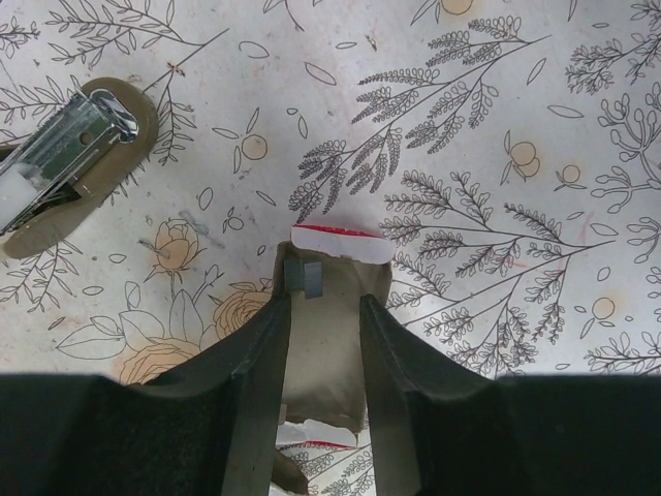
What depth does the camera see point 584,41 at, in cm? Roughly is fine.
15 centimeters
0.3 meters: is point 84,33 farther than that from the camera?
No
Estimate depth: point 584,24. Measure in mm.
144 millimeters
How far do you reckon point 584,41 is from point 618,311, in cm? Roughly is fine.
10 centimeters
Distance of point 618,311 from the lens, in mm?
158 millimeters
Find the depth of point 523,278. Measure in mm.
155 millimeters
